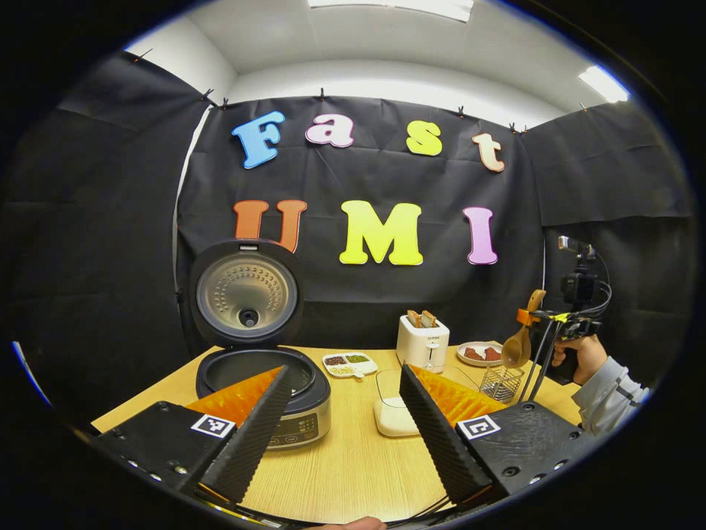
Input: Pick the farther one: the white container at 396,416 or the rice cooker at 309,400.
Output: the white container
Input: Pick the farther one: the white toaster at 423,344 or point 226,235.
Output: point 226,235
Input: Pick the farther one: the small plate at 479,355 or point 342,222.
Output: point 342,222
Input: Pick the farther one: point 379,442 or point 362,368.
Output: point 362,368
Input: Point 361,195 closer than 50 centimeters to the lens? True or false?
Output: false
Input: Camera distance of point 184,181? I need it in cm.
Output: about 80.4 centimeters
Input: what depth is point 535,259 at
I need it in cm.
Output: about 84.0 centimeters
